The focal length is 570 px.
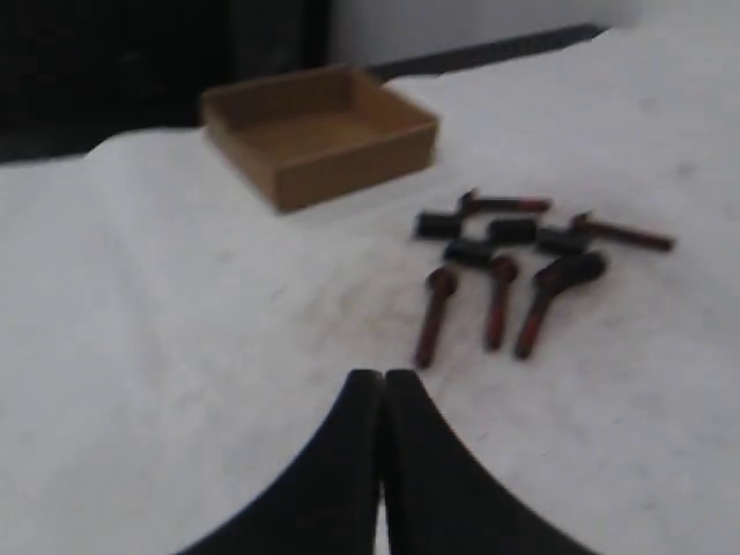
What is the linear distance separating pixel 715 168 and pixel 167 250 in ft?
1.826

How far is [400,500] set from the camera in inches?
3.20

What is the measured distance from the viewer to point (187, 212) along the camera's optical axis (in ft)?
1.612

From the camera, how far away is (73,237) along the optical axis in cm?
45.2

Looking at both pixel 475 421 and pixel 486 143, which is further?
pixel 486 143

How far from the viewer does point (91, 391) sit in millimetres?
323

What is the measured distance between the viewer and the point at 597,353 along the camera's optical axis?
36.6 cm

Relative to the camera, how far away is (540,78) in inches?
33.48

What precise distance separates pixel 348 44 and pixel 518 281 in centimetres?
102.5

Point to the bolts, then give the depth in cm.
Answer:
(436, 316), 37.1 cm

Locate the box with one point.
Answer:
(318, 145)

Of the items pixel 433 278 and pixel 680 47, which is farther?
pixel 680 47

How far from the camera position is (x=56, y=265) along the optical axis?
421 millimetres

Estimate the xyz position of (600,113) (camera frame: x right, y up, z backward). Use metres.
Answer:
(0.299, 0.181, -0.748)

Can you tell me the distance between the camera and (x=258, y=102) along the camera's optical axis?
0.560 metres

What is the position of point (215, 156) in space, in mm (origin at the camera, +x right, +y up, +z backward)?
(-160, 99, -588)

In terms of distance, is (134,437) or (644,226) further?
(644,226)

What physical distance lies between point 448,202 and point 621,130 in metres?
0.306

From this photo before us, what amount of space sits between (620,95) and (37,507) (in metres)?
0.822
